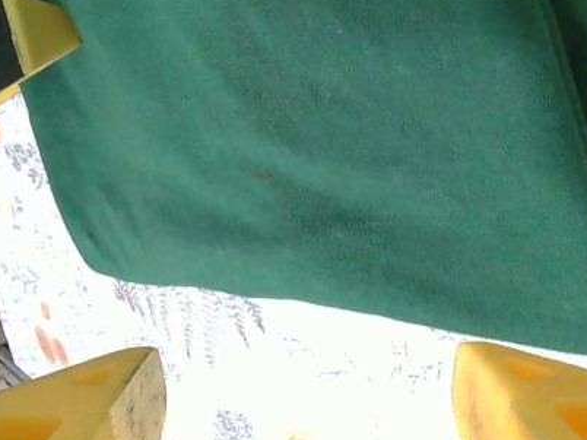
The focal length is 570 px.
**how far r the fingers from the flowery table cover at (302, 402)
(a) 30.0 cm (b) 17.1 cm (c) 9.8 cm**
(b) 17.1 cm

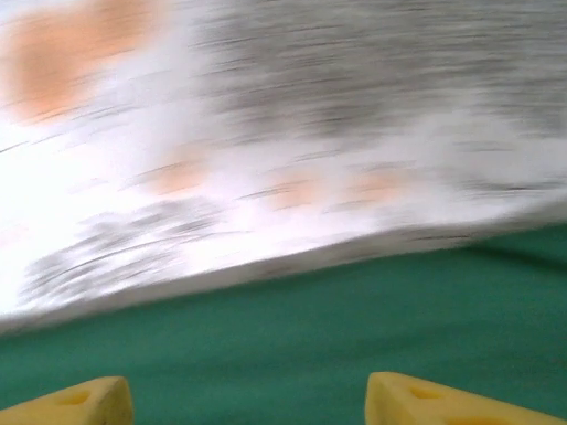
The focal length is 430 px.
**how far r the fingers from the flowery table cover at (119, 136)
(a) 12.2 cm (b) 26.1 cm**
(a) 12.2 cm

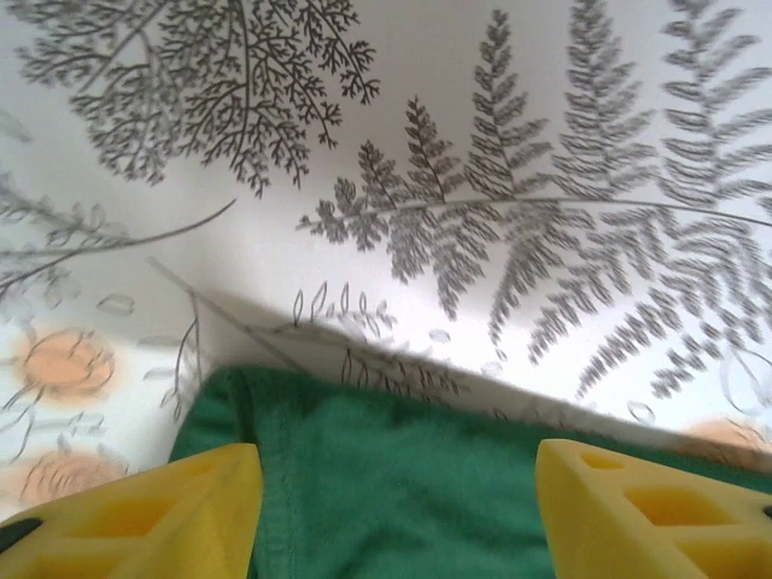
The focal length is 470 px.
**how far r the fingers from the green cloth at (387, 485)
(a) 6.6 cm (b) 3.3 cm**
(b) 3.3 cm

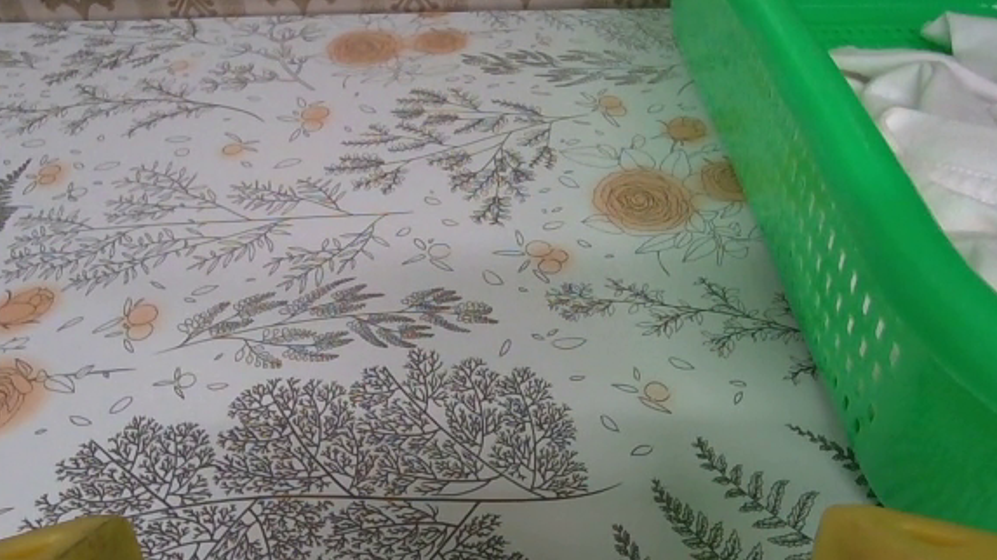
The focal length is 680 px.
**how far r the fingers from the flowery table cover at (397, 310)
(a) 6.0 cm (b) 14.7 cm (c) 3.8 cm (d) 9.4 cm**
(b) 14.7 cm

